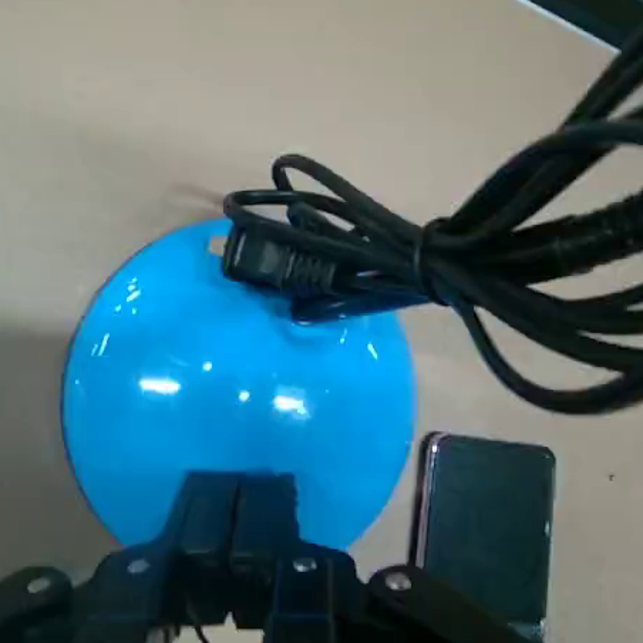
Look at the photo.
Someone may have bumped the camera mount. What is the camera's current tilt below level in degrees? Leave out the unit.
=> 62
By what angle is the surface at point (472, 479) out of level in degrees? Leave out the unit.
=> 2
